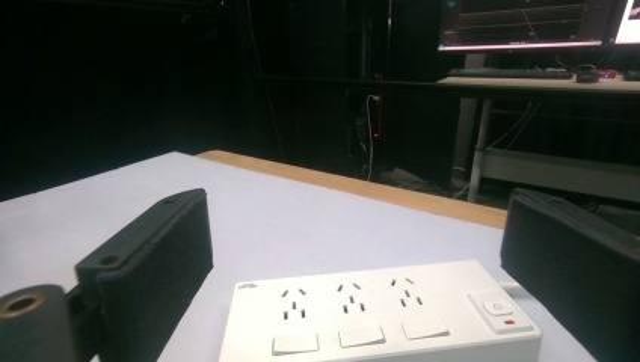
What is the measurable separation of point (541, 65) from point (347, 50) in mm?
873

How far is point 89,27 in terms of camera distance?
0.865m

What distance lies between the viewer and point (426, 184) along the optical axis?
2152 mm

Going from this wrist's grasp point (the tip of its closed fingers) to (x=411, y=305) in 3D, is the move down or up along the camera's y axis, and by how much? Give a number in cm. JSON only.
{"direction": "down", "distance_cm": 8.8}

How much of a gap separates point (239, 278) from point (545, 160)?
1.787 metres

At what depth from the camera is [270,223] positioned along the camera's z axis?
1.368 feet

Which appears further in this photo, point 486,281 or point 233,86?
point 233,86

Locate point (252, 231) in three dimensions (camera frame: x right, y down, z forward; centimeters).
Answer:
(-8.1, 6.2, 39.9)

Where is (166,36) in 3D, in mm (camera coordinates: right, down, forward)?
(-500, -472, 1068)

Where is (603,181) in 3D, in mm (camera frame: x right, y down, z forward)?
(1316, 4, 1513)

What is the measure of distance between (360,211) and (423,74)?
1.764 metres

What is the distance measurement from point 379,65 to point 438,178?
2.689 ft

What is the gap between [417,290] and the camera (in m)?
0.262

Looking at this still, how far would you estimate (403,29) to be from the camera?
1981mm

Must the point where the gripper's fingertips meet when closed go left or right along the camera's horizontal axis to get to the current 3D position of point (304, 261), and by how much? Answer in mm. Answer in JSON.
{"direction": "left", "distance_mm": 25}

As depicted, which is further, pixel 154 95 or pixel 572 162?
pixel 572 162

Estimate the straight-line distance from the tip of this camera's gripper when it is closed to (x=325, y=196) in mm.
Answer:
379

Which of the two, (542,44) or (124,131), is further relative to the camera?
(542,44)

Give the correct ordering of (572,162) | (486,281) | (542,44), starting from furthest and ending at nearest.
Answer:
(572,162) → (542,44) → (486,281)

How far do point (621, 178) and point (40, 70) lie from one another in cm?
216.2

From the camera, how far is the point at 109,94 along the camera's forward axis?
0.921 meters

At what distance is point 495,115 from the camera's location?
1.888 m

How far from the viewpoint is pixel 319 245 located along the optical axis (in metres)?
0.372

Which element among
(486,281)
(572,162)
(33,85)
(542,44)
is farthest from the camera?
(572,162)

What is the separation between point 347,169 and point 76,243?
1719 mm

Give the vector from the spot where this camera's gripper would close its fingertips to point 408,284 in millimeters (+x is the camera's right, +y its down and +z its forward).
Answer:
(64, 78, 156)

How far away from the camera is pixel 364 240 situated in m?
0.377
